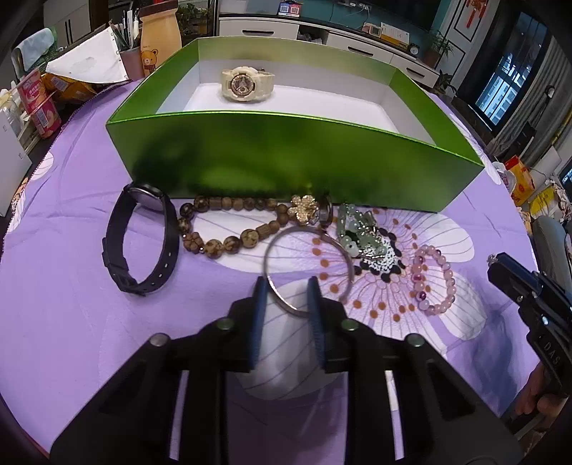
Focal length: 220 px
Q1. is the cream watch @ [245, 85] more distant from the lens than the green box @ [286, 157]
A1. yes

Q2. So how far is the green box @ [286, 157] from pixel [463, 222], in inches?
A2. about 8.6 inches

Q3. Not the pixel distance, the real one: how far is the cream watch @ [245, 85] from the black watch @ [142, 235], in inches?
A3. about 7.4 inches

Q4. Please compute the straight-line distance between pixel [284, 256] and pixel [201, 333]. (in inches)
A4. about 3.2 inches

